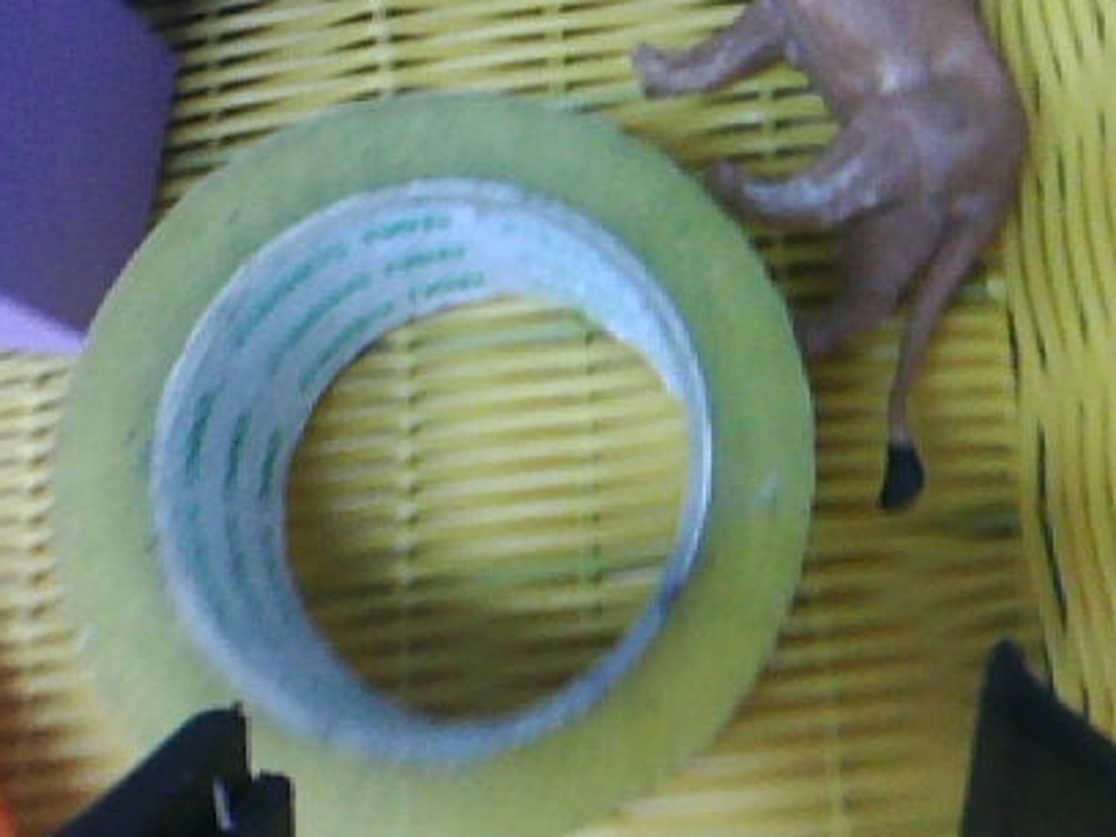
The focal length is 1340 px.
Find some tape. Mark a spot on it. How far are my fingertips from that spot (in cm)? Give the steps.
Where the fingertips would meet: pixel (627, 800), depth ~ 11.7 cm
Tape: pixel (373, 217), depth ~ 20.5 cm
Ahead = object depth - fingertip depth = 20.5 - 11.7 = 8.8 cm
Right of the fingertips ~ -3.6 cm
Down from the fingertips ~ -6.4 cm
Total distance = sqrt(ahead**2 + right**2 + down**2) = sqrt(8.8**2 + (-3.6)**2 + (-6.4)**2) = 11.5 cm
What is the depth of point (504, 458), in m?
0.24
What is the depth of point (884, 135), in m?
0.22
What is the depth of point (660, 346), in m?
0.20
